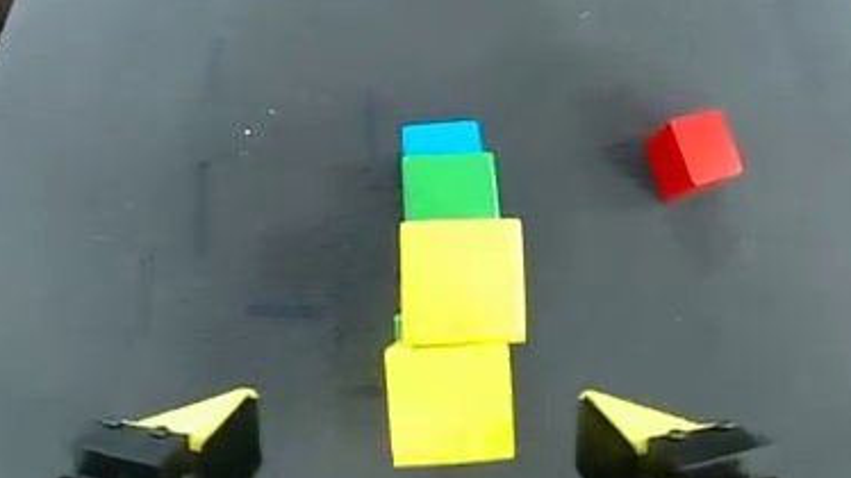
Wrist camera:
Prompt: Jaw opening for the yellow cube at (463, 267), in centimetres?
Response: 3.0 cm

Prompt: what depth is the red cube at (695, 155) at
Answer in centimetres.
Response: 17.9 cm

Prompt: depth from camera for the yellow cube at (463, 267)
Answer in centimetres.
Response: 11.8 cm

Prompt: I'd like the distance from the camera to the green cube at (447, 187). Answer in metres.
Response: 0.151 m

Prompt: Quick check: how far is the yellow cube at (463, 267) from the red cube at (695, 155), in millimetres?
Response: 130 mm

